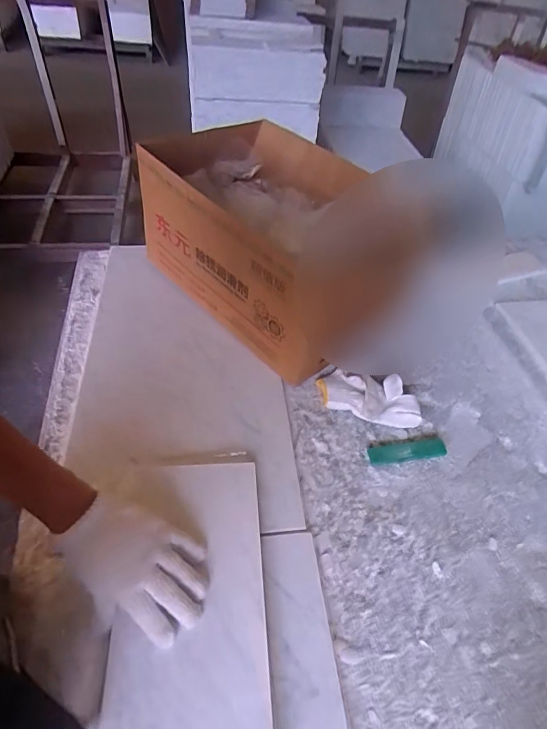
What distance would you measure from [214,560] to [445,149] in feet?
8.705

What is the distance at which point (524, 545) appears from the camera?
1.761 ft

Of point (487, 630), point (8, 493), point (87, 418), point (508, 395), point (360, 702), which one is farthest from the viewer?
point (508, 395)

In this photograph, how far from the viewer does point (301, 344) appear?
0.597 meters

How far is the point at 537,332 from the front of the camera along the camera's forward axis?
0.802 m

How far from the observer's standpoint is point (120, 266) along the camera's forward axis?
826 mm

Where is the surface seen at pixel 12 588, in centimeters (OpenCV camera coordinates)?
(-28.2, 24.2, 45.8)

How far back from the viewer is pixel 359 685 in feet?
1.412

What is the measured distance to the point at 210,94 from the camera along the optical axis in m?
1.485

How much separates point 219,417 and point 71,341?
29.4cm

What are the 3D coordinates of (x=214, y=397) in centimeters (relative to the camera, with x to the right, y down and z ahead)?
(-8.8, 5.0, 63.7)

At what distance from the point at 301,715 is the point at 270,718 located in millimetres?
38

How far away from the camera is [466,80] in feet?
7.478

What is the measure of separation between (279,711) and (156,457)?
30.1 cm

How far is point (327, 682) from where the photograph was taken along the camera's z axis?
42.3 centimetres

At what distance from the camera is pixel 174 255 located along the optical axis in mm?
723

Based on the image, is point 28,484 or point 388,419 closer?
point 28,484

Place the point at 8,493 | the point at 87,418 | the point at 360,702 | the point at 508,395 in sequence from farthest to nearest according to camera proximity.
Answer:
the point at 508,395 > the point at 87,418 > the point at 360,702 > the point at 8,493

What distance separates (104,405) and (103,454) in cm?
8.8

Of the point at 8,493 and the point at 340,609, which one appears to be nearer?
the point at 8,493

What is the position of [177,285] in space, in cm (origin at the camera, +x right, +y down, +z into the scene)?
(-17.5, -14.3, 76.7)

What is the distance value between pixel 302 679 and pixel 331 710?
37 millimetres

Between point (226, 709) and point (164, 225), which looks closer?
point (226, 709)
